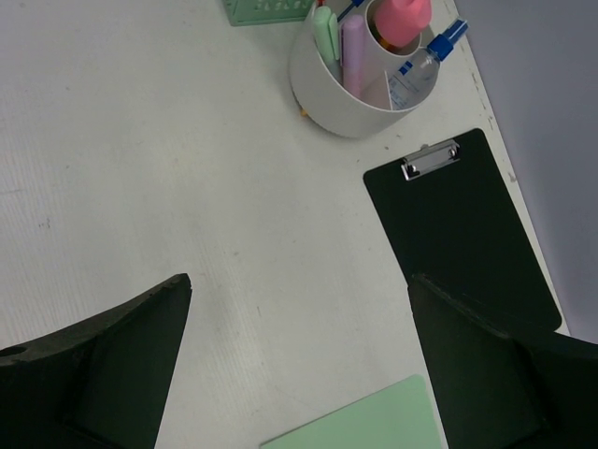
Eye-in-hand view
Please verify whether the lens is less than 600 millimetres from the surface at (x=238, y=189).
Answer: yes
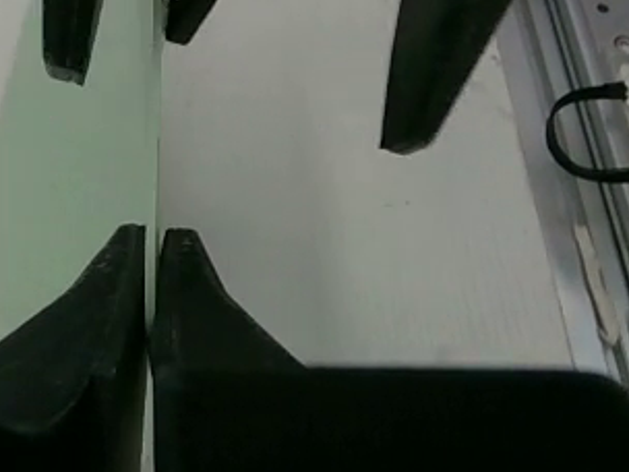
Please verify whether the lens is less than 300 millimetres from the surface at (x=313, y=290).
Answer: no
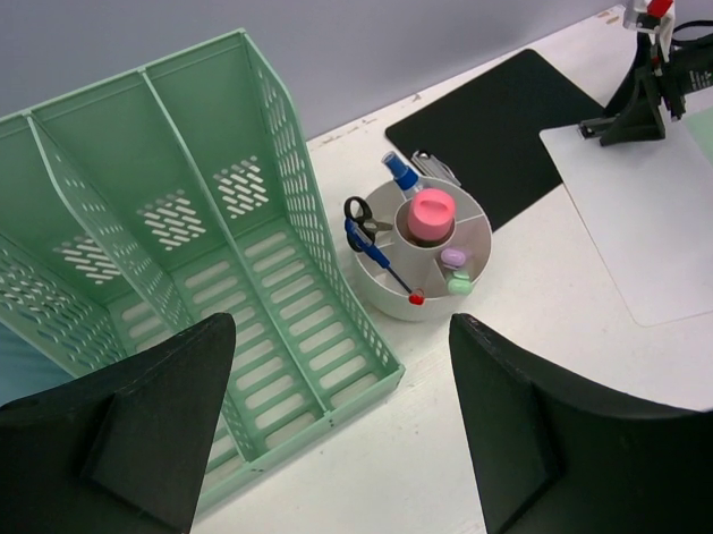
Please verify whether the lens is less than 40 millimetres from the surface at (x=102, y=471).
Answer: no
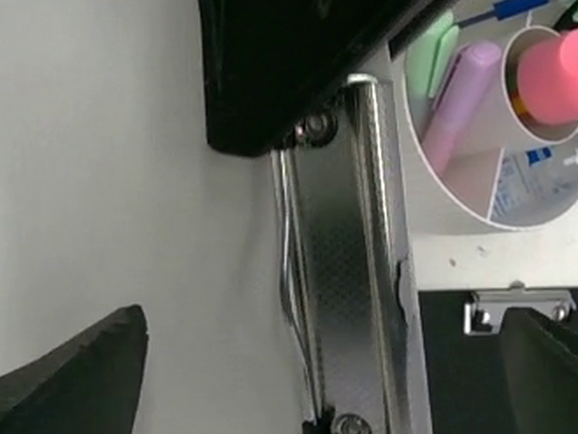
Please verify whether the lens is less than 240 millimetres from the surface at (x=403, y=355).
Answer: yes
